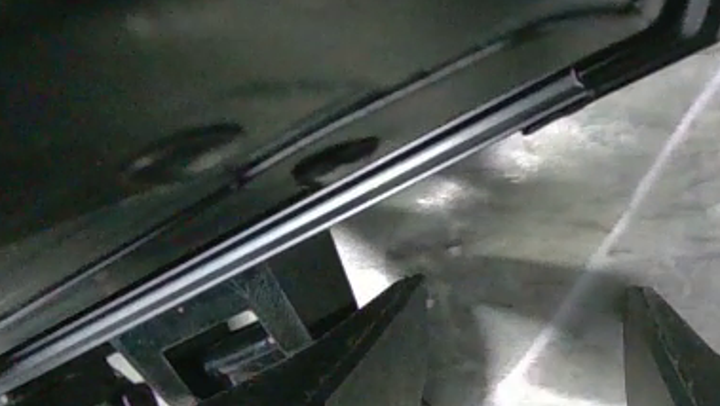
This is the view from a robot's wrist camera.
The 3D distance between the point at (546, 154) and the point at (335, 268) comes to 1.7 inches.
The picture puts the point at (335, 268) at a depth of 5.9 inches.
Of the point at (479, 213) and the point at (711, 257), the one nearer the lens is the point at (711, 257).
